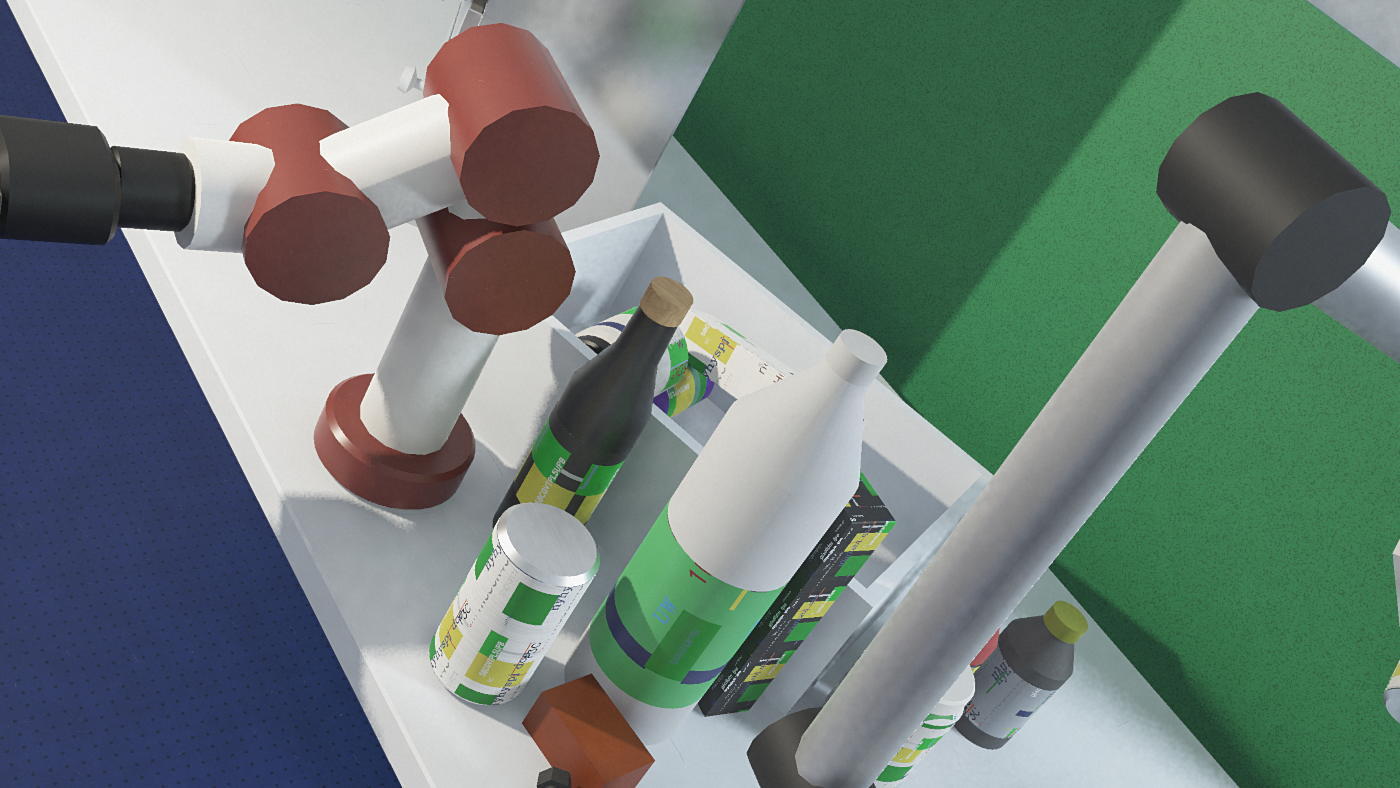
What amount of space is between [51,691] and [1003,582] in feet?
4.612

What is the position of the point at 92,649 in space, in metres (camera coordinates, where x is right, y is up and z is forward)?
(-0.766, -0.322, 1.718)

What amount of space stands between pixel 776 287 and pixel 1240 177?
965 millimetres

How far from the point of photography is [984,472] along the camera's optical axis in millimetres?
1119

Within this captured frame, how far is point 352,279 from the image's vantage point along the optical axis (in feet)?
2.690

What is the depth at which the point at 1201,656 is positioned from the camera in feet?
4.174

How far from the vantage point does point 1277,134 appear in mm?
511

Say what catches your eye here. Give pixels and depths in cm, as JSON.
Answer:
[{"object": "block", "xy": [587, 736], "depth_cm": 82.6}]

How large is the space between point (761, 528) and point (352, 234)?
0.293 m

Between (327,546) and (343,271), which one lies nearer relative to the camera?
(343,271)

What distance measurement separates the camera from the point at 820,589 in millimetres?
872

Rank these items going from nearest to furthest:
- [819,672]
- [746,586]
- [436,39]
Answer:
1. [746,586]
2. [819,672]
3. [436,39]

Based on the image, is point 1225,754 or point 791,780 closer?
point 791,780

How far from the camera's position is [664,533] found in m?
0.817

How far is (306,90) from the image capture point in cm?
131.0

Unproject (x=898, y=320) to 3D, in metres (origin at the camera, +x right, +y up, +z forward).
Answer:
(0.219, 0.081, 1.506)

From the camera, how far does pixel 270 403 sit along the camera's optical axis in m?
0.962

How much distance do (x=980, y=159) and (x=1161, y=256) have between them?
2.945 feet
